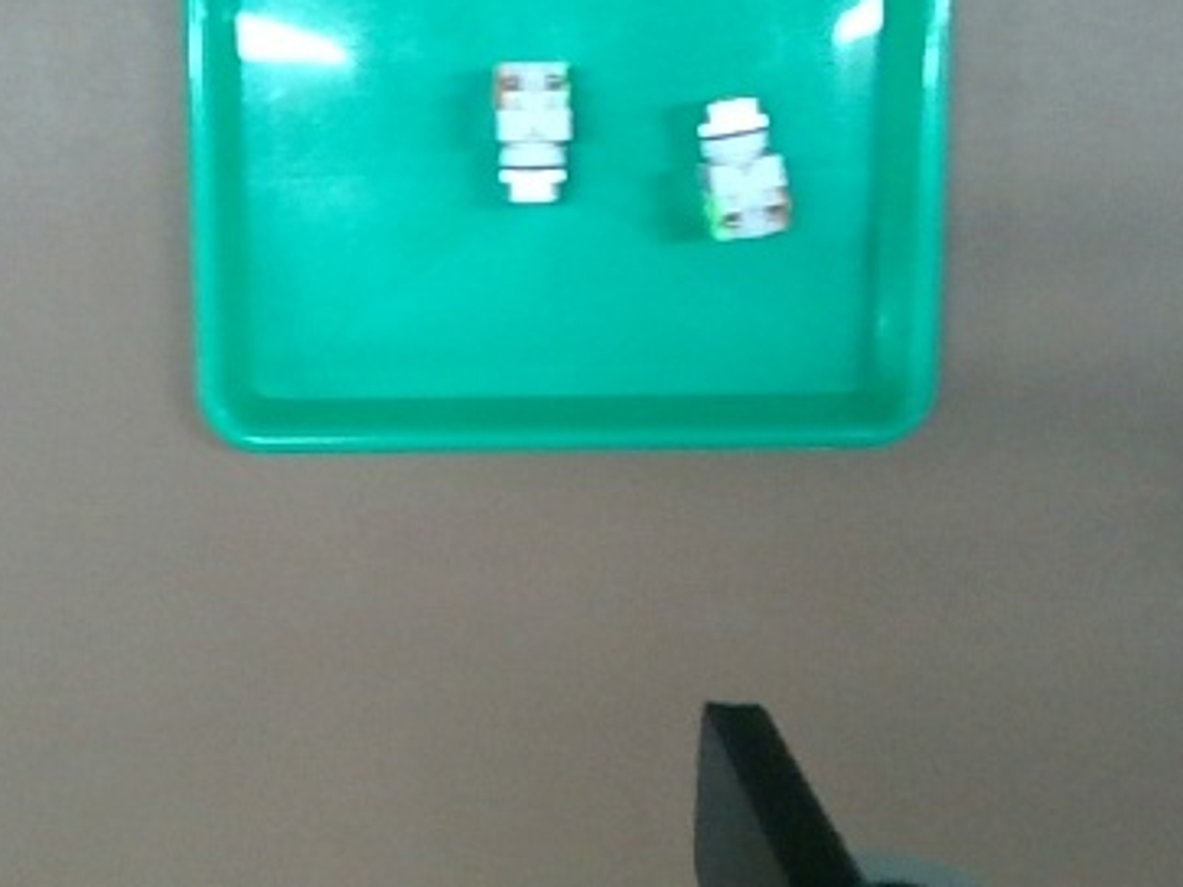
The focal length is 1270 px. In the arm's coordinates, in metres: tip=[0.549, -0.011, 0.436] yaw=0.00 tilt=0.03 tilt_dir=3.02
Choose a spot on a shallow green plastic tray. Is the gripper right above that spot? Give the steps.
Shallow green plastic tray: at (386, 308)
Going straight down, the gripper lands at: (414, 349)
Offset right in the picture ~ -0.014 m
Offset up in the picture ~ 0.020 m
Picture right, in the arm's axes = (cos(yaw), sin(yaw)) = (cos(0.00), sin(0.00)) = (1.000, 0.000)
Picture up, in the arm's axes = (-sin(yaw), cos(yaw)) = (0.000, 1.000)
Move = offset right * picture right + offset up * picture up = -0.014 * (1.000, 0.000) + 0.020 * (0.000, 1.000) = (-0.014, 0.020) m
New position = tip + move = (0.549, -0.011) + (-0.014, 0.020) = (0.535, 0.009) m
Length of the move = sqrt((-0.014)**2 + 0.020**2) = 0.024 m
Lined up (within 0.02 m)? 0.024 >= 0.02, so no
